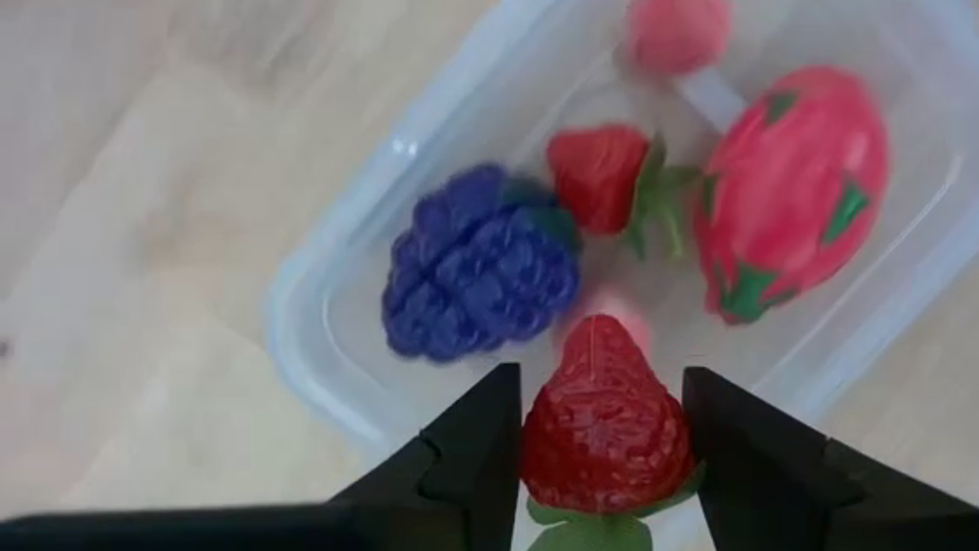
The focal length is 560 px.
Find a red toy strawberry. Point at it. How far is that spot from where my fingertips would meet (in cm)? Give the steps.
Where the fingertips would meet: at (613, 397), depth ≈ 11.0 cm
Red toy strawberry: at (619, 188), depth ≈ 15.1 cm
Ahead = object depth - fingertip depth = 15.1 - 11.0 = 4.1 cm
Right of the fingertips ≈ 0.6 cm
Down from the fingertips ≈ -4.8 cm
Straight-line distance = √(ahead² + right² + down²) = √(4.1² + 0.6² + (-4.8)²) = 6.3 cm
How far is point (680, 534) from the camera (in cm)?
20.8
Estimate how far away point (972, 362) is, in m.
0.203
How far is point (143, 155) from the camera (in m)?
0.169
